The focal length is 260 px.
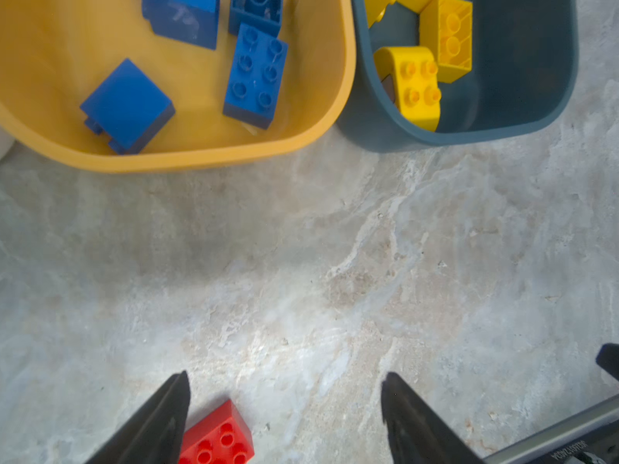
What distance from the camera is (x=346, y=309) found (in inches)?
8.31

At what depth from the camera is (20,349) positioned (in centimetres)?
13.7

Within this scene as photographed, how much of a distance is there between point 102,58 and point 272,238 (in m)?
0.148

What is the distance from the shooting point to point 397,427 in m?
0.082

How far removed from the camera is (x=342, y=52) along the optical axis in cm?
13.5

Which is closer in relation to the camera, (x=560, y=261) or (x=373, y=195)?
(x=373, y=195)

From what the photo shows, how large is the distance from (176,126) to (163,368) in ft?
0.496

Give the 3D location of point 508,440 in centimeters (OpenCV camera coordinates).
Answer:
(19.6, 19.4, 27.3)

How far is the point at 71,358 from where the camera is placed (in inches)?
5.75

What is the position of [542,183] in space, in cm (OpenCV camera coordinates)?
(23.1, -4.5, 28.5)

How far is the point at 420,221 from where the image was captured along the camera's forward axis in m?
0.235

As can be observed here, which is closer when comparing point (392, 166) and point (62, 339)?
point (62, 339)

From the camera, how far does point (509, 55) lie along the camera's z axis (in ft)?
0.730

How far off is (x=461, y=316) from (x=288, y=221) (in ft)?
0.600

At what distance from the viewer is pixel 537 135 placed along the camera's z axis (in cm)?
28.2

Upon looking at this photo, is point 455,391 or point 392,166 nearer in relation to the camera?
point 392,166

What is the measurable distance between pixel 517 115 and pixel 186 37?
238 mm
